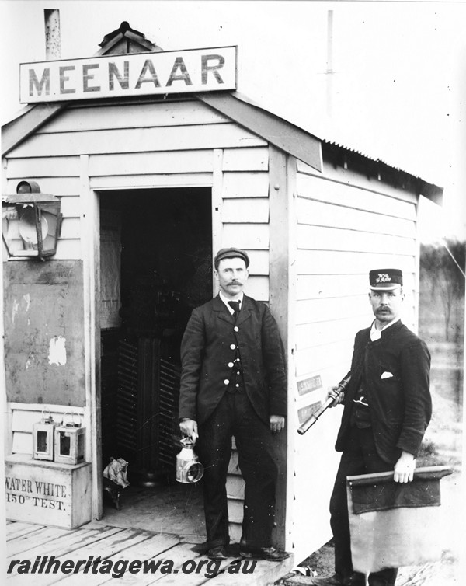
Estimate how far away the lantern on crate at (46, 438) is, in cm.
546.5
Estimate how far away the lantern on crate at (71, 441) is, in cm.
542.2
